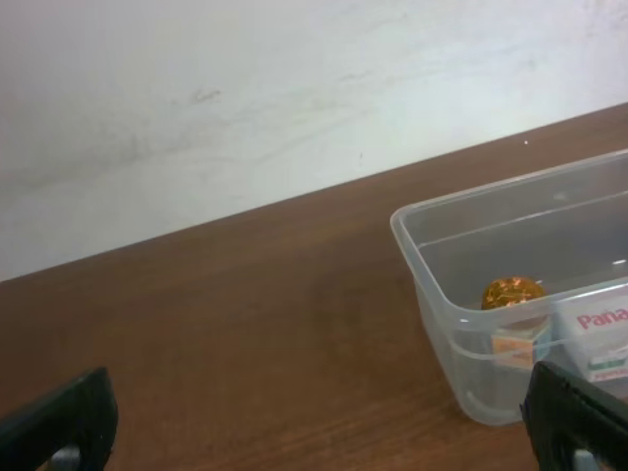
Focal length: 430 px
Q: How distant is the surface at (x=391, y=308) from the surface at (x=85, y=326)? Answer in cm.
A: 34 cm
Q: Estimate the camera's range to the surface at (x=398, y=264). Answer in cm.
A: 42 cm
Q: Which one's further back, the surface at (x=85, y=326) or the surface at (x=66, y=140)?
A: the surface at (x=66, y=140)
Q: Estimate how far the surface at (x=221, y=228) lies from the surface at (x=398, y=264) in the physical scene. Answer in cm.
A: 28 cm
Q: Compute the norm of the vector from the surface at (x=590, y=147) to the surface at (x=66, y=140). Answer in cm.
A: 68 cm
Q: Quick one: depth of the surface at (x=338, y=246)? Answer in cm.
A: 48 cm
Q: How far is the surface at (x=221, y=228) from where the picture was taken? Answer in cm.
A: 60 cm
